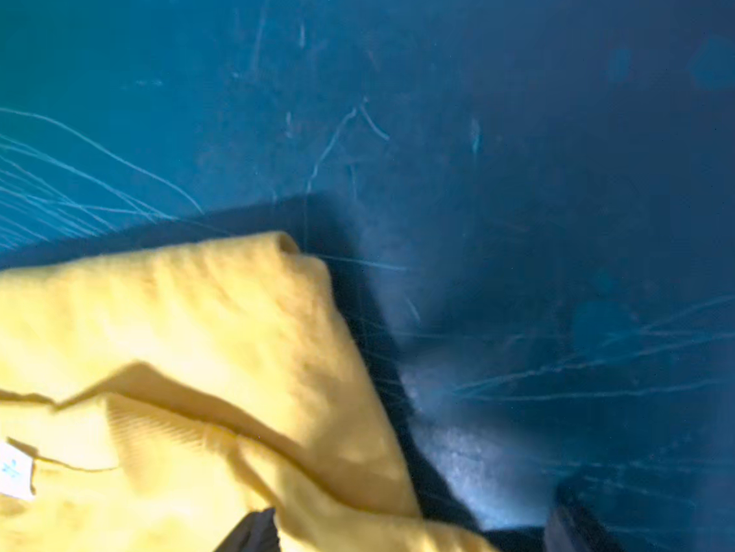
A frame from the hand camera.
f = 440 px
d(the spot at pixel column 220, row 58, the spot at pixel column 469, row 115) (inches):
2.2
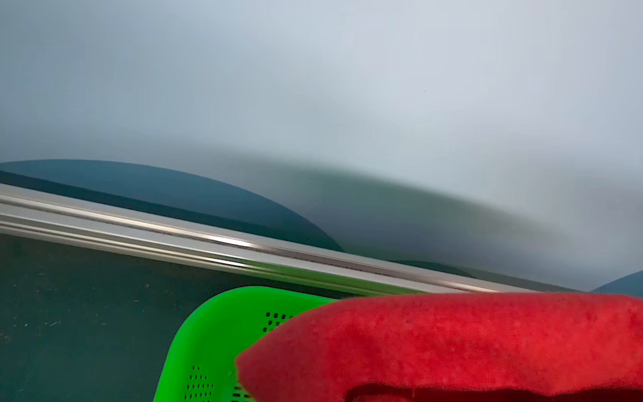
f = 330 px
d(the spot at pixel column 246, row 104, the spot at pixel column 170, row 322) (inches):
8.9
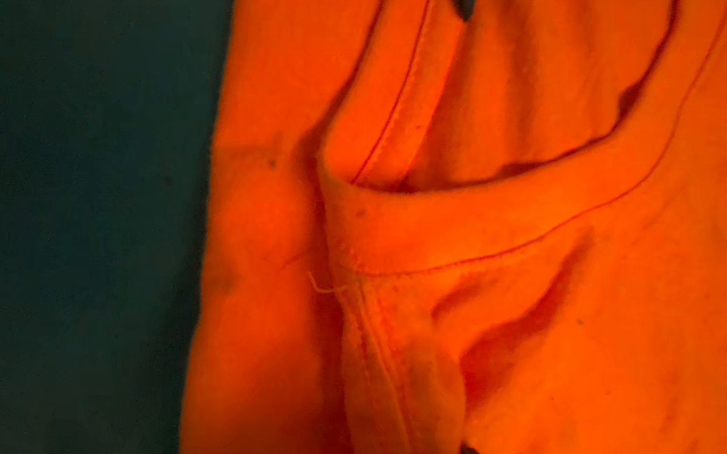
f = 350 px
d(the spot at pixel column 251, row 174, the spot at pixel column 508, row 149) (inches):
2.7
